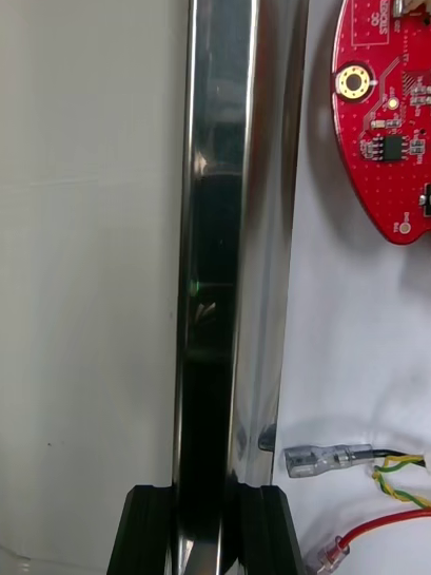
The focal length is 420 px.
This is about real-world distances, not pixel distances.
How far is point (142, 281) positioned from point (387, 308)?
6.5 cm

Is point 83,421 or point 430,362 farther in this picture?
point 83,421

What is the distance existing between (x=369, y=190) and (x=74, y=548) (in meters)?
0.146

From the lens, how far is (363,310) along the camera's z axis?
107mm

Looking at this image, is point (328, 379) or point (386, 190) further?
point (328, 379)

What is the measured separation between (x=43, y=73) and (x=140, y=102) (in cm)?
2.7

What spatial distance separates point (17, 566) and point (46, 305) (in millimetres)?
100

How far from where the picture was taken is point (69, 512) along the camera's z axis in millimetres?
136

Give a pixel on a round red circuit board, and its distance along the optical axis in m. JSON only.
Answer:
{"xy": [416, 117], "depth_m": 0.087}

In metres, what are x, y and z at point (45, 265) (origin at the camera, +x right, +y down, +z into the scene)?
(-0.049, -0.006, 0.120)

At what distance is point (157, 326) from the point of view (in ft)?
0.387

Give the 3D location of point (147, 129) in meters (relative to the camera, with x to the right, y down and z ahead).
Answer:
(-0.018, -0.041, 0.108)

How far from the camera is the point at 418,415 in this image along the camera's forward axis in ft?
0.360

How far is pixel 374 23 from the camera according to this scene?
86 millimetres

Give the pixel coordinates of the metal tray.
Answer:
[222,223]

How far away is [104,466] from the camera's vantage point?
0.130 metres

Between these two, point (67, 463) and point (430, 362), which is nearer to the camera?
point (430, 362)

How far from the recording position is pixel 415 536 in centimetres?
11.6

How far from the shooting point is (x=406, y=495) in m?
0.114
